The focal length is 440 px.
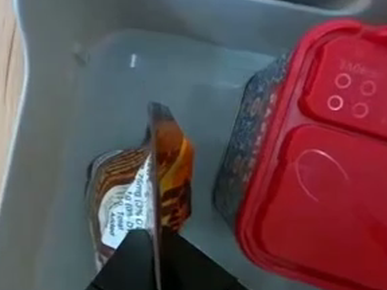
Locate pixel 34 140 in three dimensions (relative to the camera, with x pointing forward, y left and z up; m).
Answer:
(0.151, 0.058, 0.002)

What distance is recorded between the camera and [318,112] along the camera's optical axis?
114 millimetres

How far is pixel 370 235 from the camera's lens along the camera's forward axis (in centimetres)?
11.4

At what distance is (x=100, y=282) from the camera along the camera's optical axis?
0.072 m

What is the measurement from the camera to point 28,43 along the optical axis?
0.417ft

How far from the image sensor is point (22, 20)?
0.394ft

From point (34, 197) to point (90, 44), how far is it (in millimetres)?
71

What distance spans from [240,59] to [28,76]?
0.096 meters

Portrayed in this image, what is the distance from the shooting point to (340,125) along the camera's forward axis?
0.114 m

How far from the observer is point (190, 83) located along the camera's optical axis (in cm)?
19.5

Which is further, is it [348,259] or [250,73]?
[250,73]

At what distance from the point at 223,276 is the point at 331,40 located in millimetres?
66

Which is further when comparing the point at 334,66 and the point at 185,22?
the point at 185,22

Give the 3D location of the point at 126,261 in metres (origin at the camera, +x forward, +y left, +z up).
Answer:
(0.083, 0.013, -0.023)

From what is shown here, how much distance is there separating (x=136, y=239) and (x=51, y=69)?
0.083 metres

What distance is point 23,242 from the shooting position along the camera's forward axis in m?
0.162

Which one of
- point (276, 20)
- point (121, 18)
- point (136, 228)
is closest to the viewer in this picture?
point (136, 228)

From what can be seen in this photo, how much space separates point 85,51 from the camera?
18.5cm

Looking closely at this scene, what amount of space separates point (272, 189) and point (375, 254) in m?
0.029

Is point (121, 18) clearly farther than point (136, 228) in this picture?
Yes

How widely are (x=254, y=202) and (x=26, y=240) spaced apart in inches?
3.93

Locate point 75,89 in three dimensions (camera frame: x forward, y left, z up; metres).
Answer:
(0.186, 0.052, 0.025)

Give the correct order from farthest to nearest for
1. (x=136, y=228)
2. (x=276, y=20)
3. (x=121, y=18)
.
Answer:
(x=121, y=18), (x=276, y=20), (x=136, y=228)
